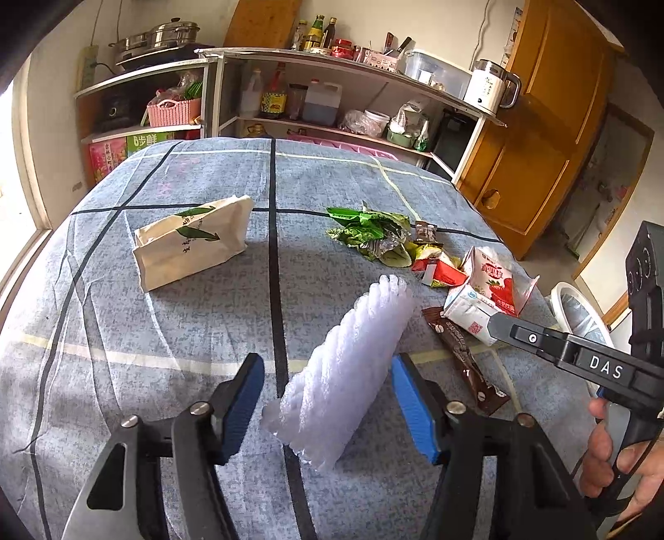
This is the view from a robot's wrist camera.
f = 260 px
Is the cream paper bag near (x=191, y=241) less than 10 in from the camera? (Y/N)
Y
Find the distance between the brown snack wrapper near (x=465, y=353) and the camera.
Roughly 6.2 in.
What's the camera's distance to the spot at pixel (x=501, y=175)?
Maybe 39.3 in.
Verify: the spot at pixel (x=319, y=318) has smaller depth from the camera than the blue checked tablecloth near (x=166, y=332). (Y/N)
N
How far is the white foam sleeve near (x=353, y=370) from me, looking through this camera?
About 4.4 in.
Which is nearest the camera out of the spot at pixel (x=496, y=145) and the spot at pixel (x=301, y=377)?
The spot at pixel (x=301, y=377) is nearer the lens.
